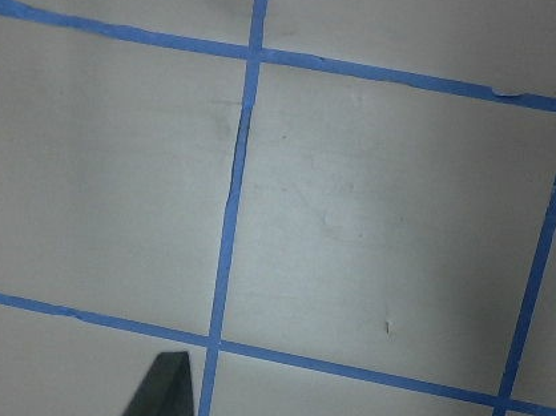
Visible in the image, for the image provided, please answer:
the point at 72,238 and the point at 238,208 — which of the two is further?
the point at 72,238

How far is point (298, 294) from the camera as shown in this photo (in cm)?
49.4

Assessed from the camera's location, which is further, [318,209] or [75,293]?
[75,293]

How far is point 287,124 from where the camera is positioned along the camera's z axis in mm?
466

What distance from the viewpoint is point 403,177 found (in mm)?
458

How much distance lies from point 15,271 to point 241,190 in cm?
20.6

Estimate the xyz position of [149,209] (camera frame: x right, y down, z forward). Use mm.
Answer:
(-100, 1, 501)

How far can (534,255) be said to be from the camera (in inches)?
17.83

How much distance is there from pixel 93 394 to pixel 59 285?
100 mm

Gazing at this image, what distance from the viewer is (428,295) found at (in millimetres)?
474

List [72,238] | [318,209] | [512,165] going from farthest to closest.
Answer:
[72,238] → [318,209] → [512,165]

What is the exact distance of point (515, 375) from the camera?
47.5 centimetres

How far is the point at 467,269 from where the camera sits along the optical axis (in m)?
0.464

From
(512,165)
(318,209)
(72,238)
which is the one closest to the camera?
(512,165)

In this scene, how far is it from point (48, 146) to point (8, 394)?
22.5 cm

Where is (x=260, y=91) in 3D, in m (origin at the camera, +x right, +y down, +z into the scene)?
(-0.013, -0.087, 0.465)

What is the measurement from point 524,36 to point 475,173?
0.102 metres

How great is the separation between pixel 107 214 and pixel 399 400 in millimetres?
279

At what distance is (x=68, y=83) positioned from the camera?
49.1 centimetres

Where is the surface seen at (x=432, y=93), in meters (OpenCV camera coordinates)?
(0.112, -0.083, 0.442)

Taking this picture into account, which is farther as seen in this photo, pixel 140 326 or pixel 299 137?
pixel 140 326

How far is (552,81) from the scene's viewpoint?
1.392 ft

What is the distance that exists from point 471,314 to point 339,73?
210 millimetres
